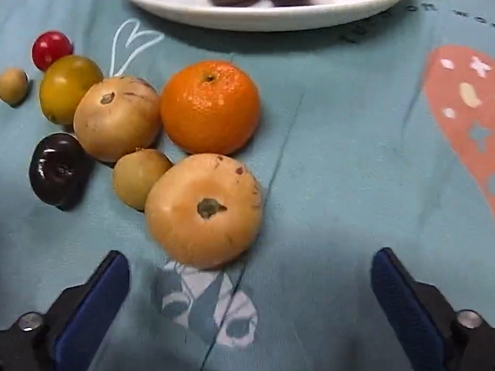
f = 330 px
Answer up or down. In the frame, which way is the tan fruit at (203,208) from the mandarin at (209,103)?
Answer:
down
Is the width of the tan fruit at (203,208) larger than 1.8cm? Write 1 for yes and 0 for no.
Answer:
1
